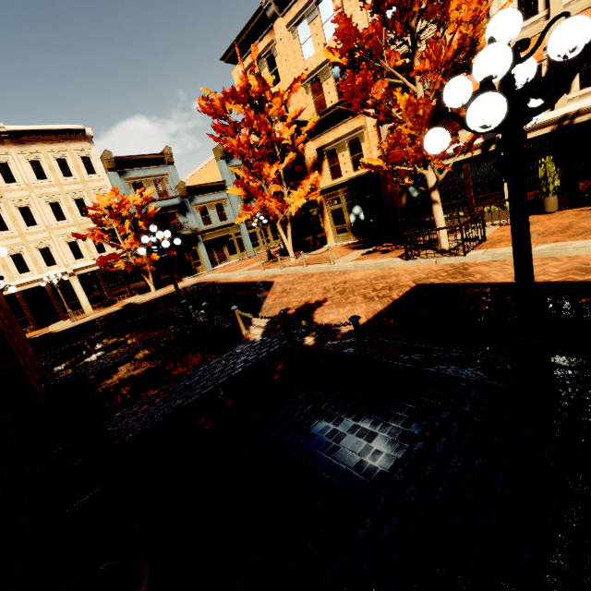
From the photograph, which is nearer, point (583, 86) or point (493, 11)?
point (583, 86)

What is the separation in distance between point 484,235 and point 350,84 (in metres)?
6.70

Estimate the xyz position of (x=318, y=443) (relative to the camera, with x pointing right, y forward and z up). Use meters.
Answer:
(0.28, 3.61, -1.81)

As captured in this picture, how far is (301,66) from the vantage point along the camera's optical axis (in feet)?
59.4

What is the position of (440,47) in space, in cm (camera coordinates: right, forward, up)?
(367, 751, 630)

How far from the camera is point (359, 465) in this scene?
314 cm

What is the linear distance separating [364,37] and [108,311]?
21.6 m

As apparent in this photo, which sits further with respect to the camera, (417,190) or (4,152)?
(4,152)

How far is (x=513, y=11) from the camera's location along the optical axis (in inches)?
89.3

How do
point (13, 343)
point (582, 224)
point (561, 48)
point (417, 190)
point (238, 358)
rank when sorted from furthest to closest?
point (417, 190) → point (582, 224) → point (13, 343) → point (238, 358) → point (561, 48)

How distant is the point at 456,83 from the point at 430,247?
10.2 m

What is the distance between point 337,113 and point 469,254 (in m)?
12.4

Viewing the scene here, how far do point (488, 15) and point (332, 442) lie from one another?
1691 cm

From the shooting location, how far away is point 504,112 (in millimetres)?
2096

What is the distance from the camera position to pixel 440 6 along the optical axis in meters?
7.80

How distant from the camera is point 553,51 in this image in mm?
2189

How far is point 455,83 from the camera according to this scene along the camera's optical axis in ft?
8.71

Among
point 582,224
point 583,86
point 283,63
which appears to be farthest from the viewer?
point 283,63

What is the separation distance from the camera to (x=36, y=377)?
9.47m

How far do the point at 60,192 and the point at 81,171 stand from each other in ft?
7.61

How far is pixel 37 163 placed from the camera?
843 inches

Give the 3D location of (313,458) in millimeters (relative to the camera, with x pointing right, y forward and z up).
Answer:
(208, 3420, -1886)
